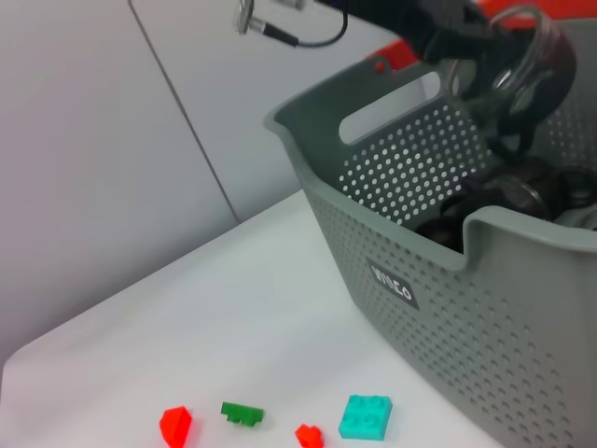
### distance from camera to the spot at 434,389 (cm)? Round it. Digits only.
41

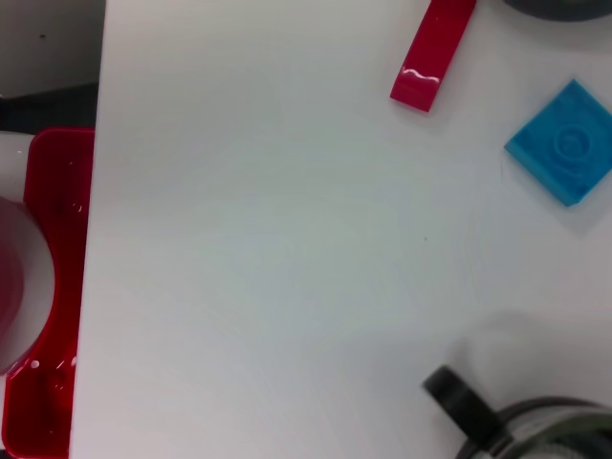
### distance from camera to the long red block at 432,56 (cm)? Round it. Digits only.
21

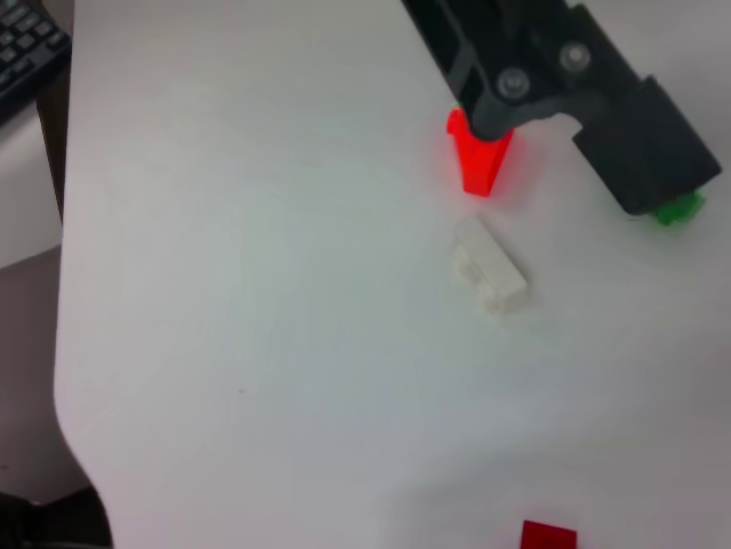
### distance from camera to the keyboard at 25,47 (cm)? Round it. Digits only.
59

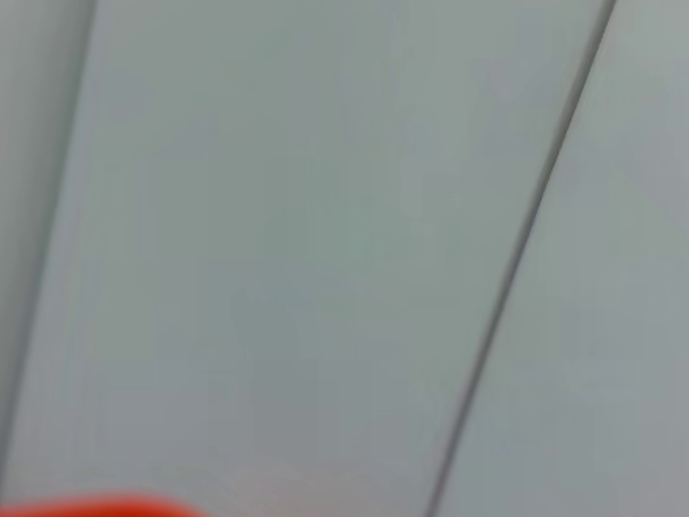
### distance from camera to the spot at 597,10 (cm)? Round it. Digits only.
33

